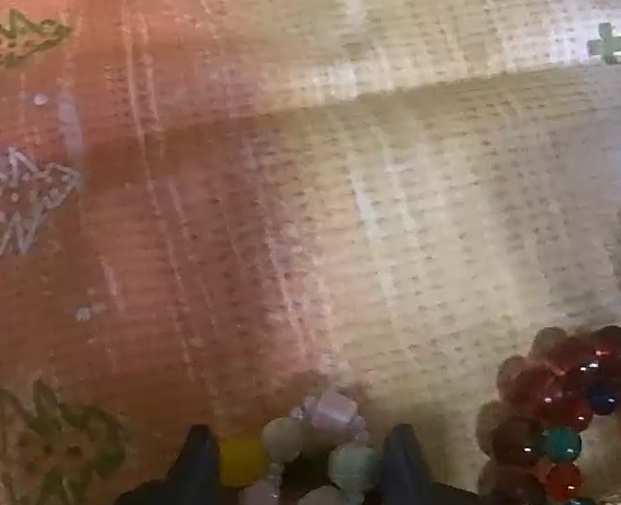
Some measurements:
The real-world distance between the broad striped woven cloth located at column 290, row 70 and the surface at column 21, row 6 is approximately 9.5 centimetres.
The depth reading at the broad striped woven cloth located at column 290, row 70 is 16.2 centimetres.
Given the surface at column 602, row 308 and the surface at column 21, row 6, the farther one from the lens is the surface at column 21, row 6.
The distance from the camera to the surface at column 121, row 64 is 16.0 centimetres.
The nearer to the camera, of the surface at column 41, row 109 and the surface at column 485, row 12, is the surface at column 41, row 109.
